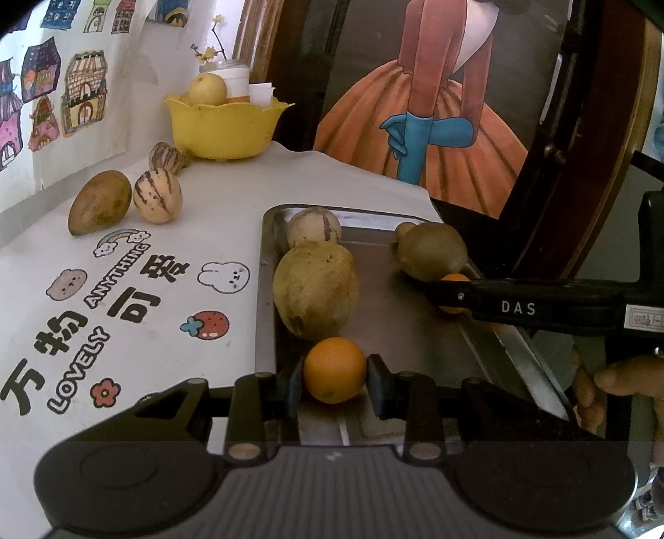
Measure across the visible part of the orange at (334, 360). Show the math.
Real span ≈ 3.3 cm
Edges: (334, 337), (334, 403)
Span in the image = 403 - 337 = 66 px
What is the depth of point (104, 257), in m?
0.204
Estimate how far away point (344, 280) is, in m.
0.174
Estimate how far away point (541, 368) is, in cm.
18.7
